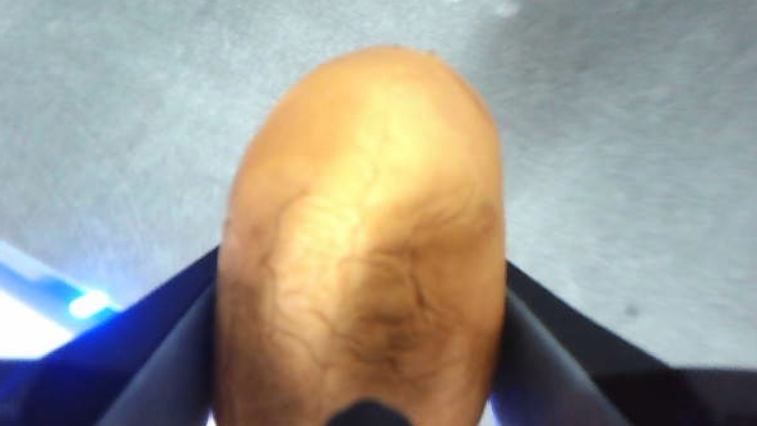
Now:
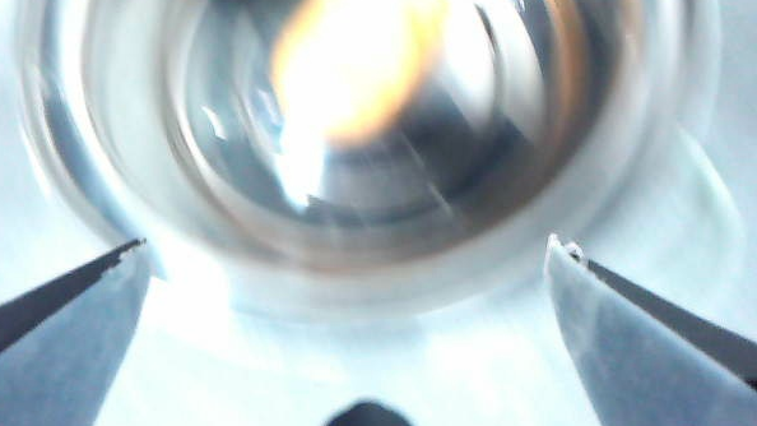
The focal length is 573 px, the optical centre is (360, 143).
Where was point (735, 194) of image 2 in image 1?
out of view
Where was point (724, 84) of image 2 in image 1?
out of view
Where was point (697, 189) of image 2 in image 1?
out of view
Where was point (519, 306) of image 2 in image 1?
on the gripper
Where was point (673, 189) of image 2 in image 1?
out of view
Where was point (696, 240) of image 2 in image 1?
out of view
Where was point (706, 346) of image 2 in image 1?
on the gripper
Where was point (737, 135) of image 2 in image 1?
out of view
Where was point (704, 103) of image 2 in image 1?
out of view
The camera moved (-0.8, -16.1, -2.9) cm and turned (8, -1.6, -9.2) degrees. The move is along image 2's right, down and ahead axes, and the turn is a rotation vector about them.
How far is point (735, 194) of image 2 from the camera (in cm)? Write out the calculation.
Match in image 1: out of view, so can't triangulate
Depth ≈ 31.4 cm
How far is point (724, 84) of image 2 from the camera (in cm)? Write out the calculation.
Match in image 1: out of view, so can't triangulate
Depth ≈ 31.7 cm
